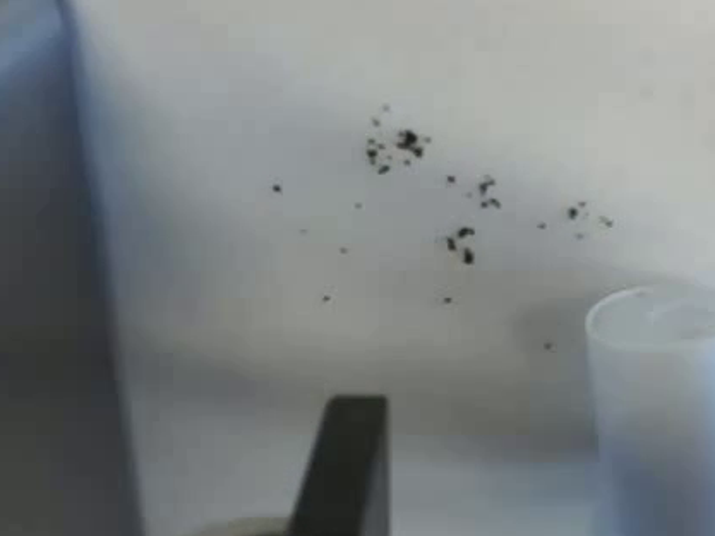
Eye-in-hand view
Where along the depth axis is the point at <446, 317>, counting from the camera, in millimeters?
258 mm.
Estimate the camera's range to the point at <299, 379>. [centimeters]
Roughly 27.2 cm from the viewpoint.
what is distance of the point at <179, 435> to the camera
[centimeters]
The depth is 28.6 cm.
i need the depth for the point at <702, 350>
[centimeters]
I'd estimate 21.5 cm.
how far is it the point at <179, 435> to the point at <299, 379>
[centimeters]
About 3.4 cm.
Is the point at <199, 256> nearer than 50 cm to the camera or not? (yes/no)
yes
